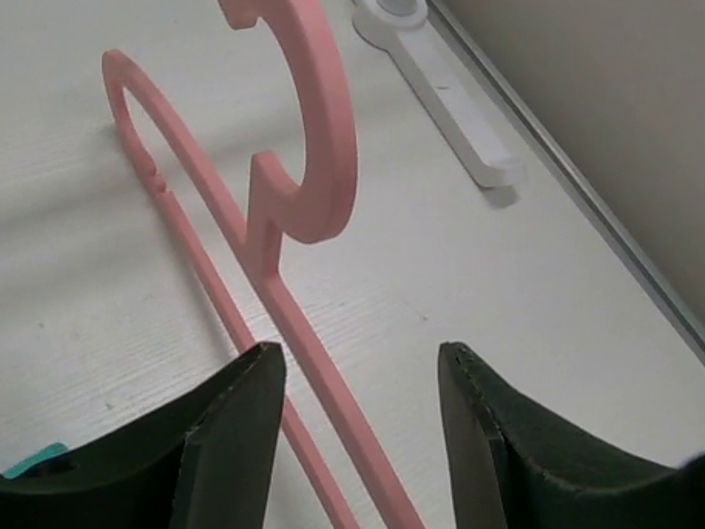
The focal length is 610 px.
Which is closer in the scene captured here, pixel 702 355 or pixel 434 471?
pixel 434 471

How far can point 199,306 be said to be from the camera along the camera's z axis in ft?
1.181

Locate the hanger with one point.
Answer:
(329,108)

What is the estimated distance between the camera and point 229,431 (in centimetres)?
9.9

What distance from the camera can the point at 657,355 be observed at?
0.429 meters

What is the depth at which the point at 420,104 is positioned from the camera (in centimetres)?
48.6

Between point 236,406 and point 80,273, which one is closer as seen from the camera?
point 236,406

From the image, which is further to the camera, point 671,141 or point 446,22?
point 446,22

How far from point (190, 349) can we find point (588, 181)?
0.372 metres

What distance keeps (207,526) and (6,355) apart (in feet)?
0.929

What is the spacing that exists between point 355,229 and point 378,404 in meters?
0.122

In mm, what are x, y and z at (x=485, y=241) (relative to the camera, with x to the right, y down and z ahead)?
(97, -17, 438)

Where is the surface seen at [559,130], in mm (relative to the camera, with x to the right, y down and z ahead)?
(186, -120, 537)

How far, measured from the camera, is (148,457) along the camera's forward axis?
78 mm

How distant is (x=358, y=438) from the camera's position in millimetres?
204

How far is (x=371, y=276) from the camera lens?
39.9cm

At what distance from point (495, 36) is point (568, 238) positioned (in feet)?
0.712

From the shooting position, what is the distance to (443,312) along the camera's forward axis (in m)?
0.400
